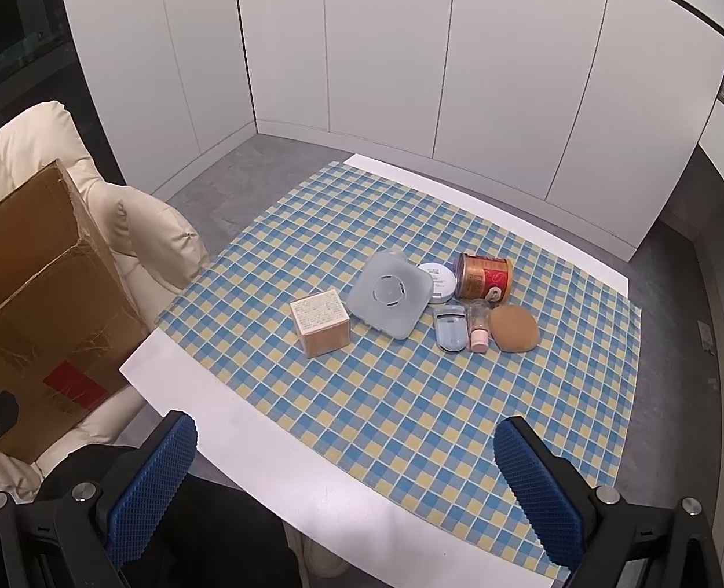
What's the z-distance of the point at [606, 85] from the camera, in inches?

29.9 inches from the camera.

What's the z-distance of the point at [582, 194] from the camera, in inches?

42.4 inches from the camera.

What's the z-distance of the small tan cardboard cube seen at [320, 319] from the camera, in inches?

13.6 inches from the camera.

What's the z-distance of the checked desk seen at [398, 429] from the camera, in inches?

13.0 inches from the camera.

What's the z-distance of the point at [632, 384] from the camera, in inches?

14.1 inches from the camera.

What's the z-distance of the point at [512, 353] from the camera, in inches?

15.1 inches from the camera.

